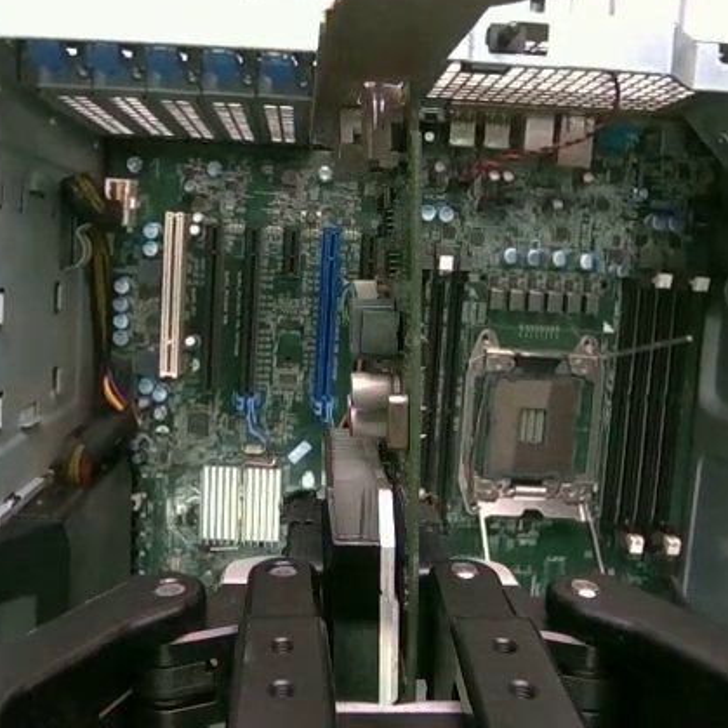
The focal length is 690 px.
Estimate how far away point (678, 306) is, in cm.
37.1
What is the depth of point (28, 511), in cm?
26.4
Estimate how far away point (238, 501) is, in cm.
37.4
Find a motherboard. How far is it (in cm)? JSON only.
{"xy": [273, 268], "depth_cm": 36.8}
